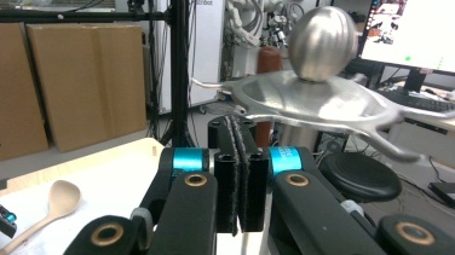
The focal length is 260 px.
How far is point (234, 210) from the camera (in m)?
0.086
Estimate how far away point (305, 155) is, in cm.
8.8
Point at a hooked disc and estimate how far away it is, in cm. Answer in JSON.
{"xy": [309, 102], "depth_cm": 12.7}
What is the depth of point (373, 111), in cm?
11.8
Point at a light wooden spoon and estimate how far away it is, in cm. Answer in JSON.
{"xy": [59, 201], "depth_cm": 58.3}
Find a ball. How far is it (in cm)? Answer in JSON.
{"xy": [322, 34], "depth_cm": 12.3}
